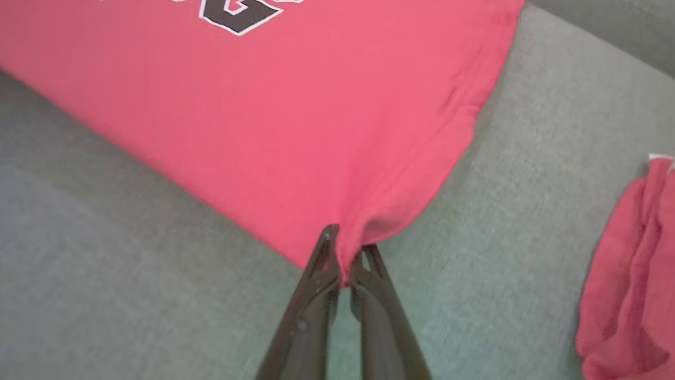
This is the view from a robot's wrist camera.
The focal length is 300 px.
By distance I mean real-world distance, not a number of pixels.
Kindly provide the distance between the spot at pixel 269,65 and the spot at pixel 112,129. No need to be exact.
4 inches
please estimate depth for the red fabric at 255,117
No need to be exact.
7 inches
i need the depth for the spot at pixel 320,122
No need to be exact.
7 inches
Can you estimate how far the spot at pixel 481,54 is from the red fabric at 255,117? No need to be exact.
6 inches
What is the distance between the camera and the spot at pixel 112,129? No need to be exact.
7 inches
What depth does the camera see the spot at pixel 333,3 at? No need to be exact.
9 inches
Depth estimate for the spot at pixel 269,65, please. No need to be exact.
8 inches
